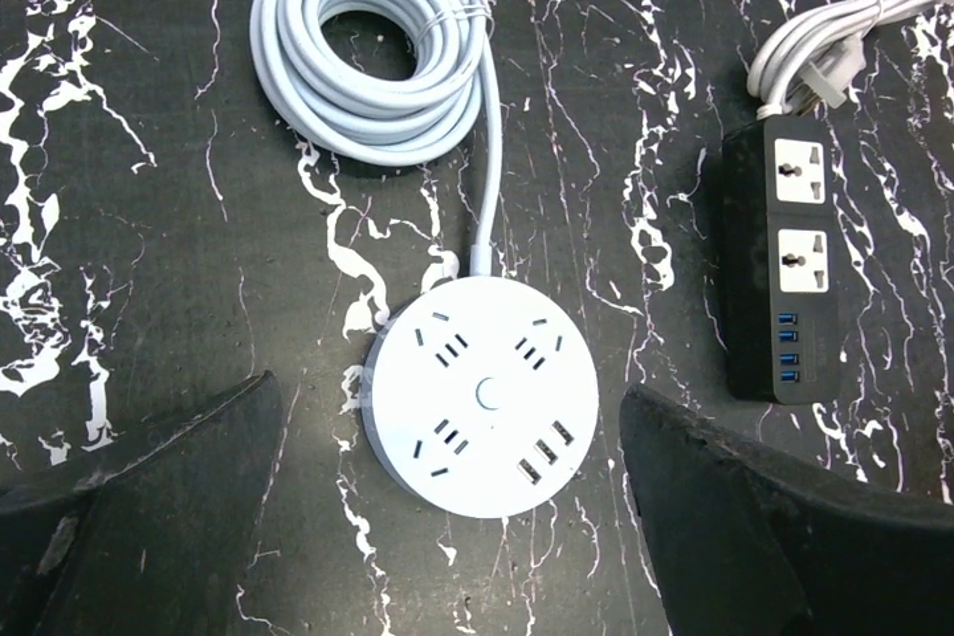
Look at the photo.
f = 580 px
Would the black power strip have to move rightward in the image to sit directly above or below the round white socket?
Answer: No.
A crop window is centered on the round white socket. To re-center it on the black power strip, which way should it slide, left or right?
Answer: Right.
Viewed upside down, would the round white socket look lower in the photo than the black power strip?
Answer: No.
